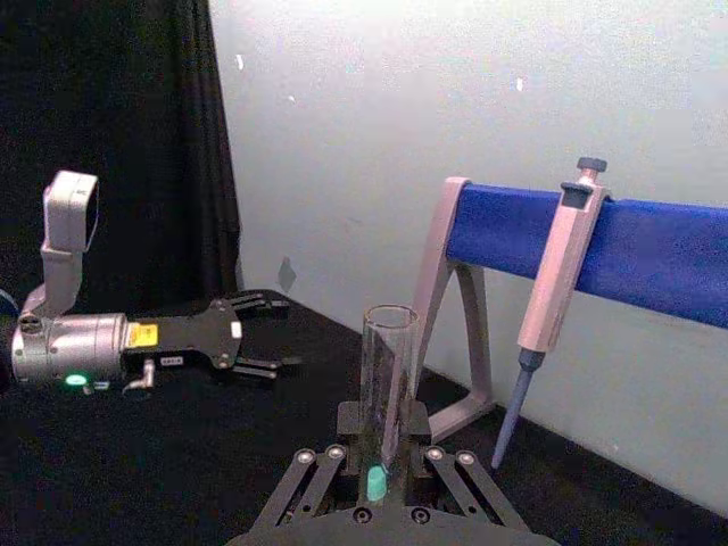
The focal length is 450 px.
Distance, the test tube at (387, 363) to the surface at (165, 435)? I'd say 43.1 cm.
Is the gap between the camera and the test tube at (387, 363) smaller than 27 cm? Yes.
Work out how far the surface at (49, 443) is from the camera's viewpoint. Depth: 45.7 cm.
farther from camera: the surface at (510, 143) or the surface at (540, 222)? The surface at (510, 143), I'd say.
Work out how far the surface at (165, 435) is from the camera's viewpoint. Looks like 47.5 cm.
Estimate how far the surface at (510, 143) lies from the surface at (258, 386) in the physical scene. About 35.2 cm, straight-line.
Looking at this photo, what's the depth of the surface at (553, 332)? About 31.2 cm.
